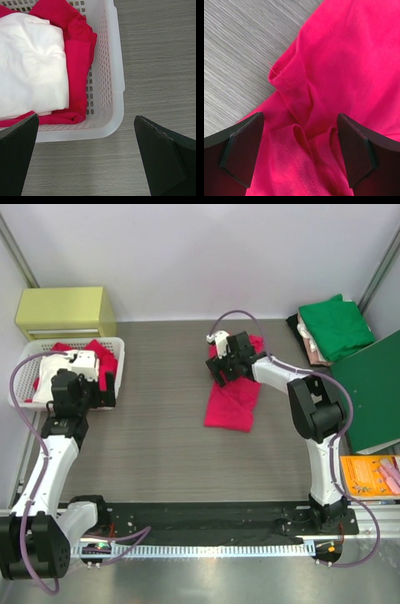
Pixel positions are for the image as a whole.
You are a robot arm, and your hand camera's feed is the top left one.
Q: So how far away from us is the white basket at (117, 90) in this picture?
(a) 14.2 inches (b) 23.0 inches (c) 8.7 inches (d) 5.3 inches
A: (c)
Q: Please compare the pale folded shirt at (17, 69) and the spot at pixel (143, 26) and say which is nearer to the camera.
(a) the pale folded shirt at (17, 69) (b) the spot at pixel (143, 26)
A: (a)
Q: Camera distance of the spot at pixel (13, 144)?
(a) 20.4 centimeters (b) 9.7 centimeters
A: (b)
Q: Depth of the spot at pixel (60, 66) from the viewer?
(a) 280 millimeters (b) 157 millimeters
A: (a)
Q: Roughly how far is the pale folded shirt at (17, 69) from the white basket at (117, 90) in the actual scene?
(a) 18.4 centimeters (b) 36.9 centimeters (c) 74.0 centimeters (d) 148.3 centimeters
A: (a)
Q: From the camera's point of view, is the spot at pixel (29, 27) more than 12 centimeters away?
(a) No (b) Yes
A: (b)
